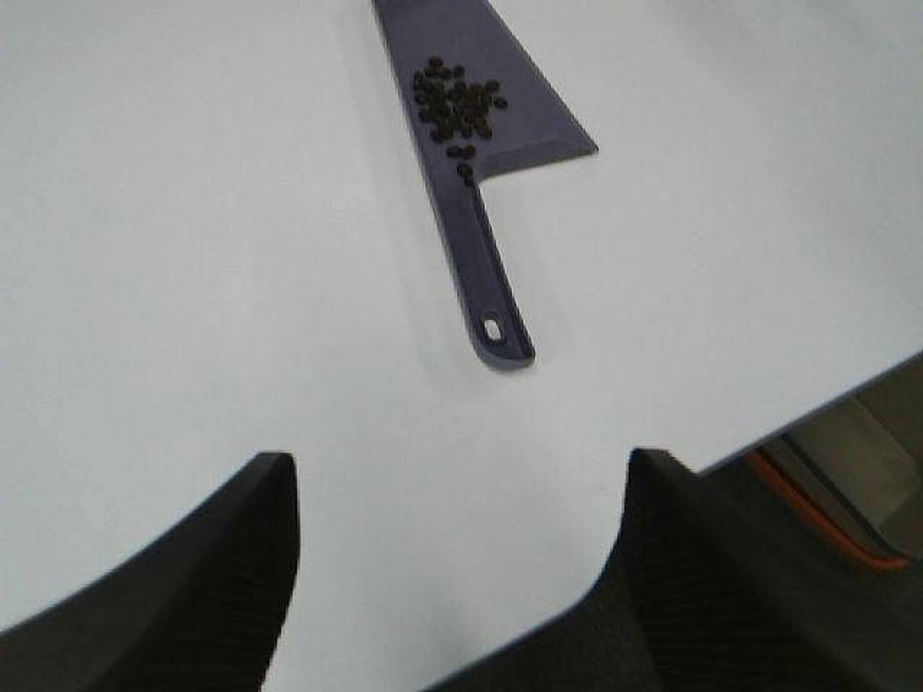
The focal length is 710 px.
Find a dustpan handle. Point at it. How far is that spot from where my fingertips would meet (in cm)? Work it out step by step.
Where the fingertips would meet: at (458, 501), depth ≈ 12.1 cm
Dustpan handle: at (489, 281), depth ≈ 41.8 cm
Forward = object depth - fingertip depth = 41.8 - 12.1 = 29.7 cm
Right of the fingertips ≈ 1.8 cm
Down from the fingertips ≈ -5.1 cm
Distance = sqrt(forward^2 + right^2 + down^2) = sqrt(29.7^2 + 1.8^2 + (-5.1)^2) = 30.2 cm
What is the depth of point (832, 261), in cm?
42.3
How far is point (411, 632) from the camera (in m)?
0.33
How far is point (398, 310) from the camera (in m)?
0.41
